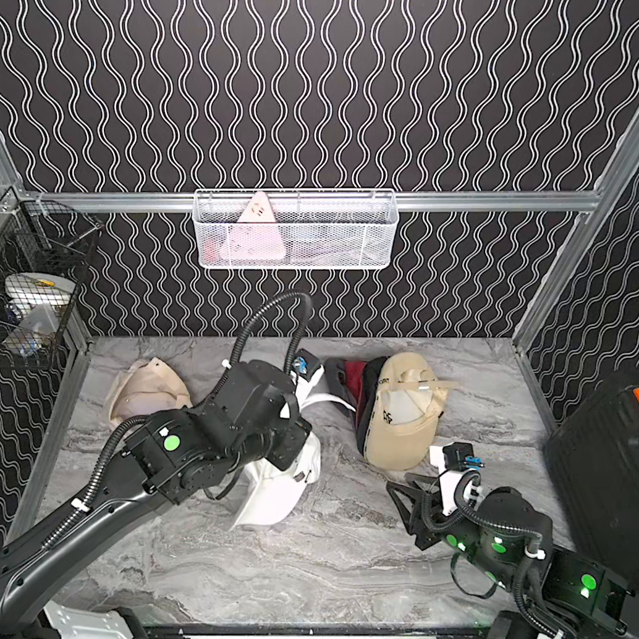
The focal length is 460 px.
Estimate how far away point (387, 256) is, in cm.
94.4
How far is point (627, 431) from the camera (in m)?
0.767
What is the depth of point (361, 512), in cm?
93.0
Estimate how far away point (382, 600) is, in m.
0.827
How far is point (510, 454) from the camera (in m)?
1.019
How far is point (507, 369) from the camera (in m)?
1.181
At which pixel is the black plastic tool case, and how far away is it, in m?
(630, 462), 0.756 m
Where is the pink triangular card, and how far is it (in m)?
(249, 243), 0.894 m
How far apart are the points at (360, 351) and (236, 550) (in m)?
0.604
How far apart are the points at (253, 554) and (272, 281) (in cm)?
63.6
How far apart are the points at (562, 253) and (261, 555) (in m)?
0.942
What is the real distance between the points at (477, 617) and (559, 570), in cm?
35.0
